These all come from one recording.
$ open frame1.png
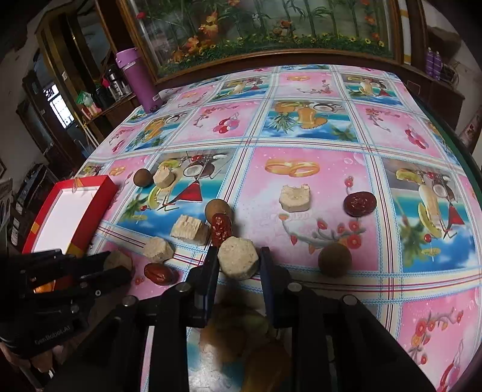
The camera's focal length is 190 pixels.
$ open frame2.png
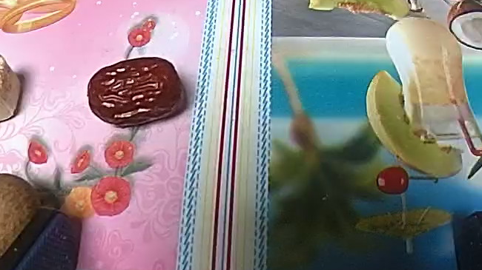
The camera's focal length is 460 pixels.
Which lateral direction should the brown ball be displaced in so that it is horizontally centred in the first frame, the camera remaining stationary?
left
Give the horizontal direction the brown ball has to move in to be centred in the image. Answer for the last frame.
right
